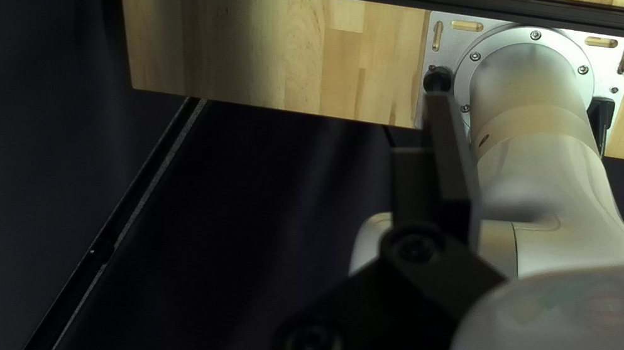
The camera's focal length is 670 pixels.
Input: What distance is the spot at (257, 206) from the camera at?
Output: 0.885 metres.
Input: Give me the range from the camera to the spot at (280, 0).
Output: 0.601 metres.
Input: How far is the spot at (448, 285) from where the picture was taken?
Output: 0.095 metres.
